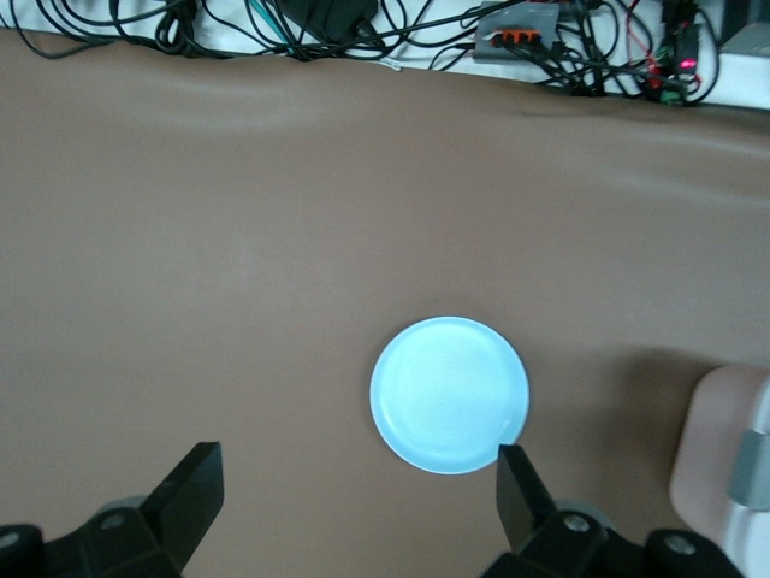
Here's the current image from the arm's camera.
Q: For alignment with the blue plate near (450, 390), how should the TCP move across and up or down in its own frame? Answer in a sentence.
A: In the tool frame, pointing the fingers straight at the blue plate near (450, 390) calls for a shift of 8.4 centimeters to the right and 9.0 centimeters down.
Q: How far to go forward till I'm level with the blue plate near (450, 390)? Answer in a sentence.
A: The fingertips would draw level with the blue plate near (450, 390) after a forward move of 39.6 centimeters.
